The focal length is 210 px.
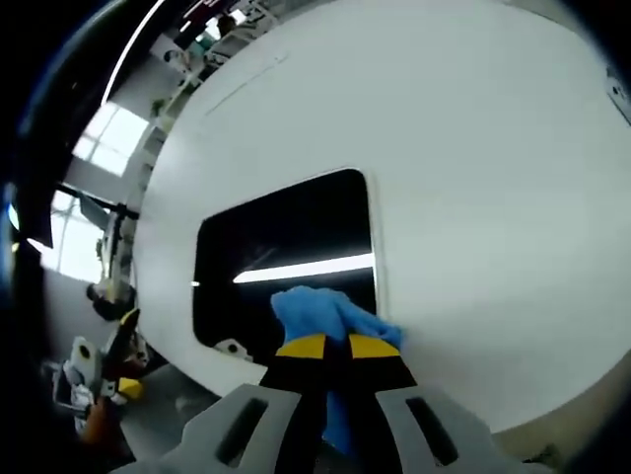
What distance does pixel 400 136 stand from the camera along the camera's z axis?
0.152m

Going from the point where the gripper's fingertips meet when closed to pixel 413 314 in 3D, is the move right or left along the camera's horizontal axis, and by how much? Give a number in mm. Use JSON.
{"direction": "right", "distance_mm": 45}

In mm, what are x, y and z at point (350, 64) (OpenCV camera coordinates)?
(33, -241, 207)

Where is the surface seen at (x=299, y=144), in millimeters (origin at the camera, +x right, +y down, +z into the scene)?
(-29, -102, 202)

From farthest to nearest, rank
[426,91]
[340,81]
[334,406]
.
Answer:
[340,81]
[426,91]
[334,406]

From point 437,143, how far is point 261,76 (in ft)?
1.309

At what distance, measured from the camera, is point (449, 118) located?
134 mm

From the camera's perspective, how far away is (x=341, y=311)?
0.114 m

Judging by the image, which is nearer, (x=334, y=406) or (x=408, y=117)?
(x=334, y=406)

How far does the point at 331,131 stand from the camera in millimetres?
187

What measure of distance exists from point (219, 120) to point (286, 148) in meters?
0.274

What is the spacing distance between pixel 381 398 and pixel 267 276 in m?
0.139

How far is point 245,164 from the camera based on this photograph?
240mm

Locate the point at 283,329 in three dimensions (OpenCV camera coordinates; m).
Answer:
(-0.035, 0.071, 0.154)

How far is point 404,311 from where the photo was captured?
123mm

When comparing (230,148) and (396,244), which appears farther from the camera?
(230,148)

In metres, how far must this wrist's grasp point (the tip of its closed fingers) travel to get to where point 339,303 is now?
0.023

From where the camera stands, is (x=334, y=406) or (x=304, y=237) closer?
(x=334, y=406)

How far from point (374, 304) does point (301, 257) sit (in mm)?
67

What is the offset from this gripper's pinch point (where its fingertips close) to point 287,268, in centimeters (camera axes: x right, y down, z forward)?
(-4.3, -3.3, 3.7)

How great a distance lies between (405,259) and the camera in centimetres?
13.1

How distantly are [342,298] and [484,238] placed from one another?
10.2 centimetres

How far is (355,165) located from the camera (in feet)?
0.541

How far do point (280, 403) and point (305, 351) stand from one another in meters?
0.038

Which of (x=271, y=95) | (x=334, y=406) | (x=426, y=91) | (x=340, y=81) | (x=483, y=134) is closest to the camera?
(x=334, y=406)

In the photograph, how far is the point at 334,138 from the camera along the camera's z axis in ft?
0.599

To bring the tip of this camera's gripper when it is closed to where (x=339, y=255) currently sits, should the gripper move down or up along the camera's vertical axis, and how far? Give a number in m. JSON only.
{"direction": "up", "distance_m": 0.045}
